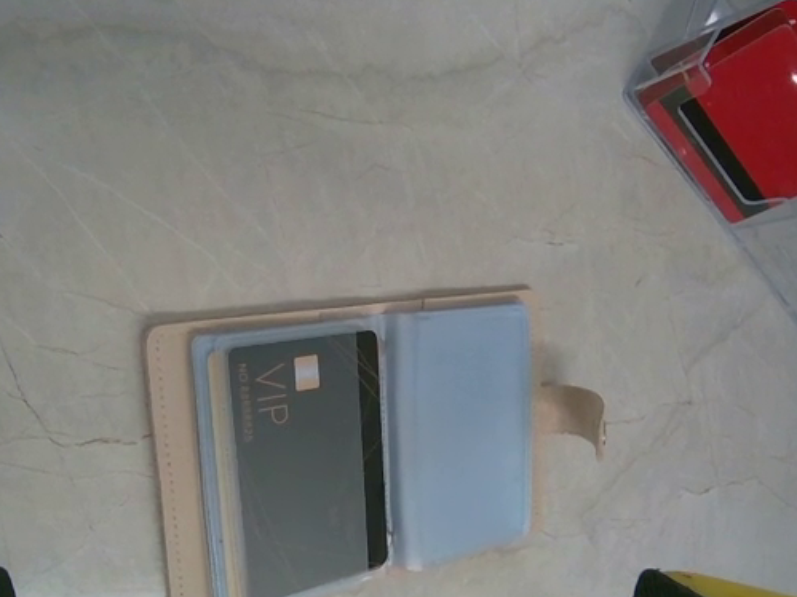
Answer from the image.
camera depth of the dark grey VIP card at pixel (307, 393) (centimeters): 21
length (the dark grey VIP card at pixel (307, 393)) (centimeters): 9
